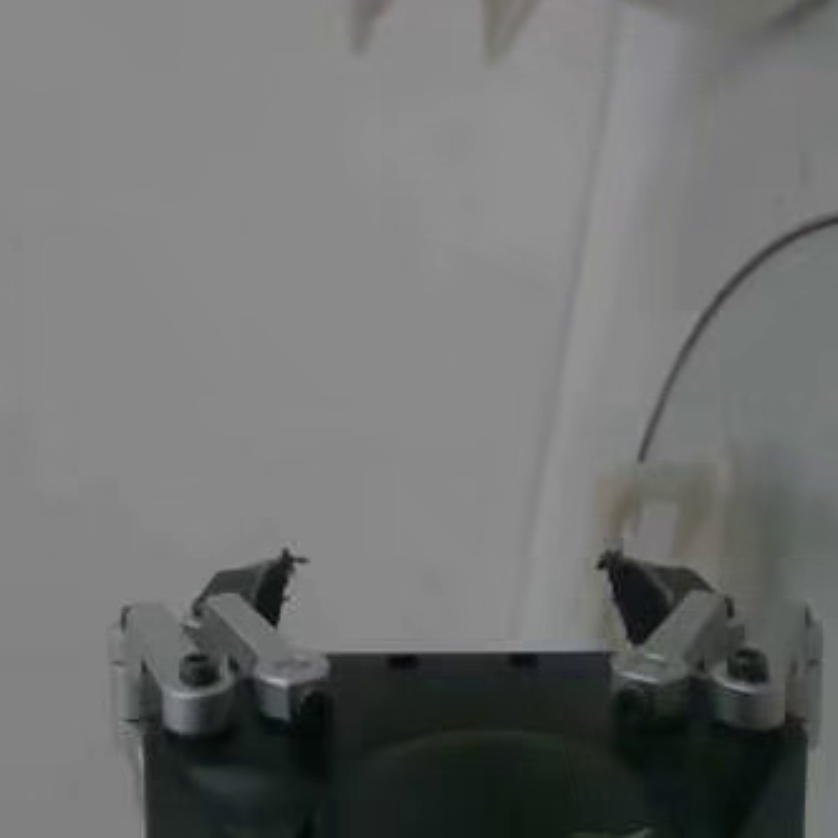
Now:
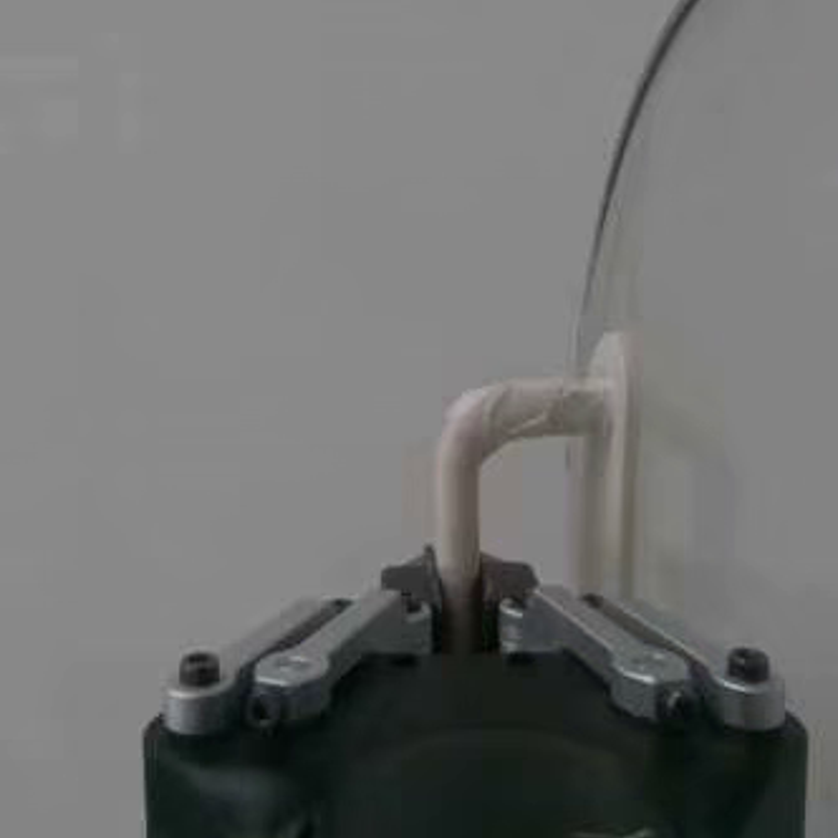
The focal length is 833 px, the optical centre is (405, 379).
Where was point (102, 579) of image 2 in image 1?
out of view
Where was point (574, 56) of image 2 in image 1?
[185, 111]
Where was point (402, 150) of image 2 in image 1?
[26, 156]
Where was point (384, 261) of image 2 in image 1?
out of view
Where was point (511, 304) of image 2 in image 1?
[105, 303]
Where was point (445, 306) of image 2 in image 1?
[46, 296]
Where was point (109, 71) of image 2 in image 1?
out of view
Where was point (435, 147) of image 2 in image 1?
[56, 159]
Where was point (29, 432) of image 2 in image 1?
out of view
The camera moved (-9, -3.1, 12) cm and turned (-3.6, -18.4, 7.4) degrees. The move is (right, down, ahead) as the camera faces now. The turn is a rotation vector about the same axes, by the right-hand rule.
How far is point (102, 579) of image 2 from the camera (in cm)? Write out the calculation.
Match in image 1: out of view, so can't triangulate
Depth by eye ~ 56.2 cm
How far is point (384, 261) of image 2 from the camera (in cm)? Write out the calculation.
Match in image 1: out of view, so can't triangulate
Depth by eye ~ 51.5 cm
